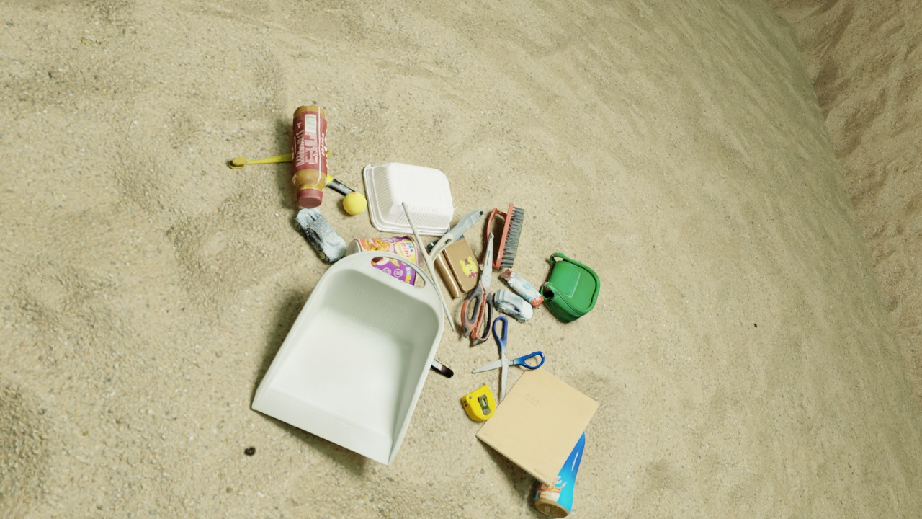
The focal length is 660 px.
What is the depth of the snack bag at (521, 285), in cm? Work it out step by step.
Edge pixels: (503, 271), (541, 304)
Physical span across the view: about 10.0 cm
Span in pixels = sqrt((541 - 503)^2 + (304 - 271)^2) = 50 px
Distance from the camera = focal length * physical span / span in pixels = 660 * 10.0 / 50 = 132.0 cm
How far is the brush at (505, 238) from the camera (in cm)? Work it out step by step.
Edge pixels: (511, 203), (496, 269)
Physical span across the view: about 13.7 cm
Span in pixels = sqrt((511 - 496)^2 + (269 - 203)^2) = 68 px
Distance from the camera = focal length * physical span / span in pixels = 660 * 13.7 / 68 = 133.0 cm
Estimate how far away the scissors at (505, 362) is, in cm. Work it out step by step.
Edge pixels: (493, 319), (538, 368)
Physical span across the view: about 12.4 cm
Span in pixels = sqrt((538 - 493)^2 + (368 - 319)^2) = 67 px
Distance from the camera = focal length * physical span / span in pixels = 660 * 12.4 / 67 = 122.1 cm
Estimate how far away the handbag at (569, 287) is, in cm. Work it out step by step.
Edge pixels: (583, 263), (556, 318)
Physical span across the view: about 12.6 cm
Span in pixels = sqrt((583 - 556)^2 + (318 - 263)^2) = 61 px
Distance from the camera = focal length * physical span / span in pixels = 660 * 12.6 / 61 = 136.3 cm
